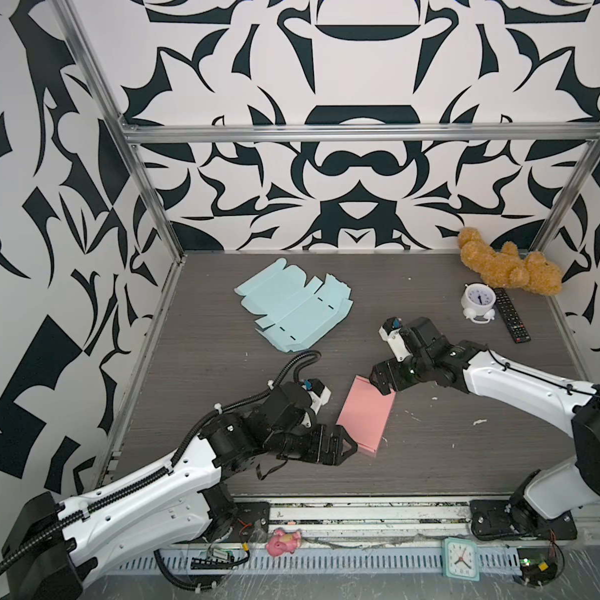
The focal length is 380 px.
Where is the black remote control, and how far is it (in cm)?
(519, 333), 103.8 cm
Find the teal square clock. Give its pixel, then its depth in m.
(461, 555), 0.701 m
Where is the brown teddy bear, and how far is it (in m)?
(506, 266), 1.088 m
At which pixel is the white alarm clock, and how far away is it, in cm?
(478, 299), 109.0 cm
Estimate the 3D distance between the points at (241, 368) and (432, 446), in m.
0.504
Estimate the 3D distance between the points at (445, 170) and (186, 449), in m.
0.934
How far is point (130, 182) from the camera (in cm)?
102.6
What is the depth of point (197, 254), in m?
1.263
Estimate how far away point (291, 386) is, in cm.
62.1
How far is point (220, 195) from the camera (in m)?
1.119
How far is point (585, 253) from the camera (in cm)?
105.5
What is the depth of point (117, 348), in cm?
97.3
